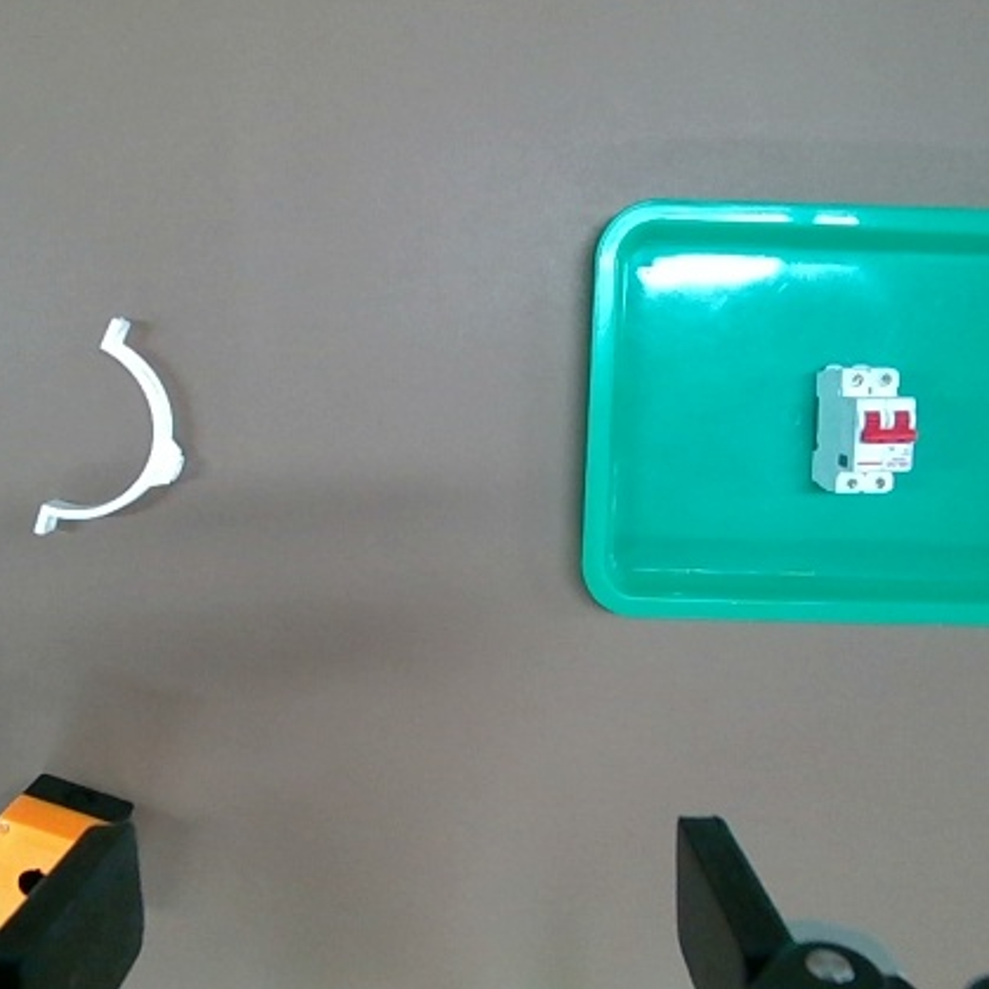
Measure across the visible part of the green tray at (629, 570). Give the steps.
Real size ≈ 26.4 cm
Opposite edges: (849, 621), (861, 206)
Apparent size = √((861 − 849)² + (621 − 206)²) = 415 px
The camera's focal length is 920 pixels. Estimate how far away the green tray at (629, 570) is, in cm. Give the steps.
Distance from the camera = focal length × real size / apparent size = 920 × 26.4 / 415 = 58.5 cm
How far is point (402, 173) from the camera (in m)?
0.58
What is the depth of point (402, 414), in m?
0.60
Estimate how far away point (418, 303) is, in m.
0.59
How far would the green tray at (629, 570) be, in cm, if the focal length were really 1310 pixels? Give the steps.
Distance from the camera = focal length × real size / apparent size = 1310 × 26.4 / 415 = 83.3 cm
